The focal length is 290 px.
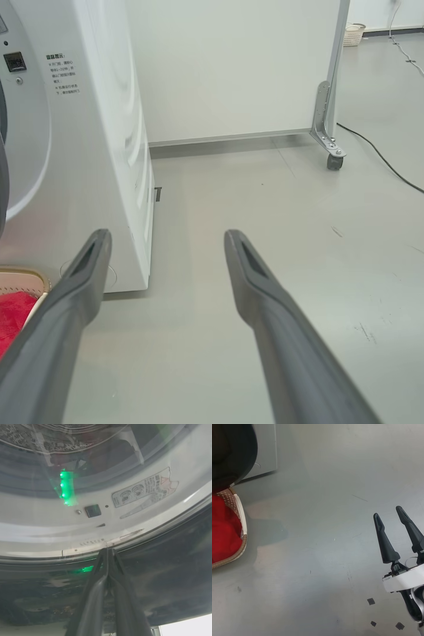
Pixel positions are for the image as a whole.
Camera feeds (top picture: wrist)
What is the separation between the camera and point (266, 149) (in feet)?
3.59

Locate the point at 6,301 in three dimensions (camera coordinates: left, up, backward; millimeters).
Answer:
(342, -151, -428)

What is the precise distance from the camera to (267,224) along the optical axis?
0.77m

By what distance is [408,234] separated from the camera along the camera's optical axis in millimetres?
736

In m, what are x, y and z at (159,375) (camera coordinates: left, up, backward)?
(0.084, -0.264, -0.458)

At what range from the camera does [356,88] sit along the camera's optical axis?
62.16 inches

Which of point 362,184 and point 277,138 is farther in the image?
point 277,138

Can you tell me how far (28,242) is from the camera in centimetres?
43.8

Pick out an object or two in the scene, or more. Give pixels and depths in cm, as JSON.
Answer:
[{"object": "white partition", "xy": [234, 71], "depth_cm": 88.7}, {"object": "washing machine", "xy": [91, 147], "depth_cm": 35.7}, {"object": "caster", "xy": [333, 161], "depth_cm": 95.1}, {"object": "bare grey floor", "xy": [309, 282], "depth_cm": 62.3}, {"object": "washer", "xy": [97, 117], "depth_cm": 33.6}]

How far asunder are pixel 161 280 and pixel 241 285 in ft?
1.81

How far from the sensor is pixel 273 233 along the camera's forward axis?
742mm

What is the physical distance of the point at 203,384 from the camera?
0.45m

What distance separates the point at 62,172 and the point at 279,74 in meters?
0.76

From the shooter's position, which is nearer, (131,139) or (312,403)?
(312,403)

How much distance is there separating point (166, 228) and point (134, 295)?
219 millimetres

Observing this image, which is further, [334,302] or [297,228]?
[297,228]

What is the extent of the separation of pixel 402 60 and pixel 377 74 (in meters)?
0.35

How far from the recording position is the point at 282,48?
2.824 feet
